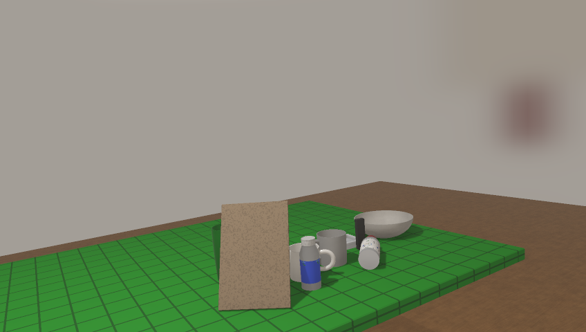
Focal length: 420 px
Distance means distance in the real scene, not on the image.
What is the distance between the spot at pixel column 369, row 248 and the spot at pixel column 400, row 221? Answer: 33 cm
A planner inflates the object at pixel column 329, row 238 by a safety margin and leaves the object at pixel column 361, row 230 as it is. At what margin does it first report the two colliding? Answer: 7 cm
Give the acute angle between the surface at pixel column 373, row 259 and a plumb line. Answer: 0°
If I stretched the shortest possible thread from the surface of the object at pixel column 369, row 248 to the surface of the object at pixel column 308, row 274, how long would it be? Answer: 12 cm
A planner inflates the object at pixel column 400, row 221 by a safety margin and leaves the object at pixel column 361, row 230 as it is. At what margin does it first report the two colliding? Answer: 4 cm
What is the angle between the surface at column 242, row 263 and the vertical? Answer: 28°
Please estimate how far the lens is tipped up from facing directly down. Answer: 83°
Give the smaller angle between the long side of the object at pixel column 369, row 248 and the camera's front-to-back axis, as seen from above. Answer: 13°
